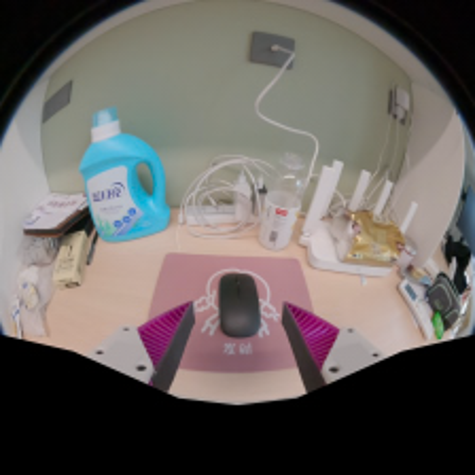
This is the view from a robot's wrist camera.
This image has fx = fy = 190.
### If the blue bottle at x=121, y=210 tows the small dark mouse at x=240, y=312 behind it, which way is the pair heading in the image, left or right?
left

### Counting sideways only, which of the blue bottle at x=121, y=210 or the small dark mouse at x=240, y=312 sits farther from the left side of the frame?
the small dark mouse

